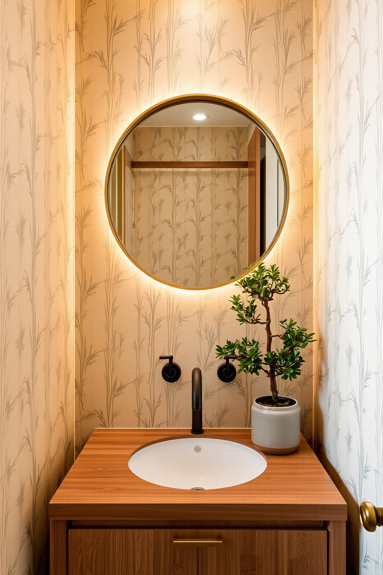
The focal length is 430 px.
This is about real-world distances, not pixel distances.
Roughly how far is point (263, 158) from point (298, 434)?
3.21 ft

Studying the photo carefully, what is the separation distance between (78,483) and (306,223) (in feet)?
3.80

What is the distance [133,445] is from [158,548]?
1.36ft

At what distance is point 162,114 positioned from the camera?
5.34ft

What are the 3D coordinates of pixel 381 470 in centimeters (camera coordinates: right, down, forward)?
(42, 41, 96)

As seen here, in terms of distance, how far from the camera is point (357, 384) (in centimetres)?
113

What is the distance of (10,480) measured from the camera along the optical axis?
101cm

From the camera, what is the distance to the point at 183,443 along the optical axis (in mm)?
1491

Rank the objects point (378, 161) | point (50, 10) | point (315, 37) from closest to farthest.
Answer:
1. point (378, 161)
2. point (50, 10)
3. point (315, 37)

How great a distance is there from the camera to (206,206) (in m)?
1.62

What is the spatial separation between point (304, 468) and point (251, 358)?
36cm

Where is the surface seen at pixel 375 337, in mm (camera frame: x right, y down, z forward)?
(426, 115, 1007)

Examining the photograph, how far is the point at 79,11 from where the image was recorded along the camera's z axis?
5.33ft

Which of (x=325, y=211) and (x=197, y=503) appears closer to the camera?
(x=197, y=503)

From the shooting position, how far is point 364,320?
3.55 feet

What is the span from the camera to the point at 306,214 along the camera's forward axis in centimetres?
163

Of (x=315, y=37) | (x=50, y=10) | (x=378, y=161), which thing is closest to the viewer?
(x=378, y=161)

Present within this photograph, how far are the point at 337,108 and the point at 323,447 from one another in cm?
111

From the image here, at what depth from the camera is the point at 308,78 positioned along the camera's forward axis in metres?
1.62

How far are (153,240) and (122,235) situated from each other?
11 cm

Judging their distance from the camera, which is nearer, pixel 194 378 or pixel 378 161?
pixel 378 161

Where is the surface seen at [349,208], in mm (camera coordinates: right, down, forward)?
(442, -222, 1219)
